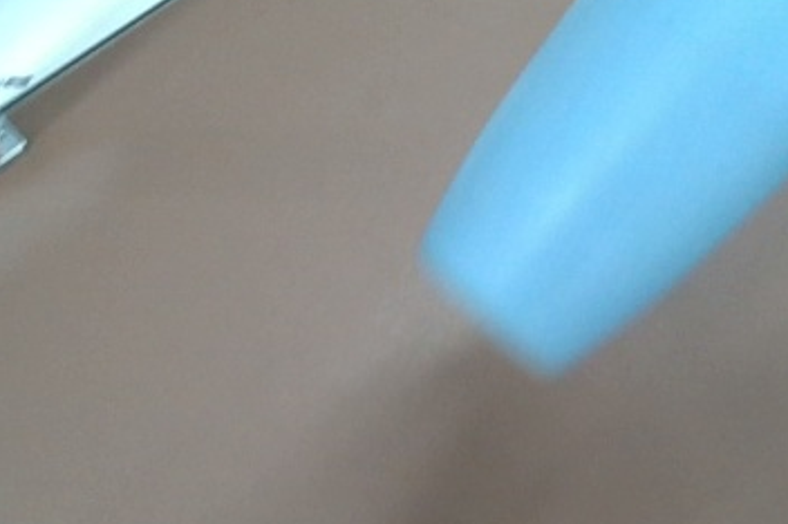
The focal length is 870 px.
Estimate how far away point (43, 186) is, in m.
0.706
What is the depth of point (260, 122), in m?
0.750
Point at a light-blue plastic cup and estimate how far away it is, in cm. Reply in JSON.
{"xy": [697, 70], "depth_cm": 28.5}
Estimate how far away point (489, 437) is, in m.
0.704
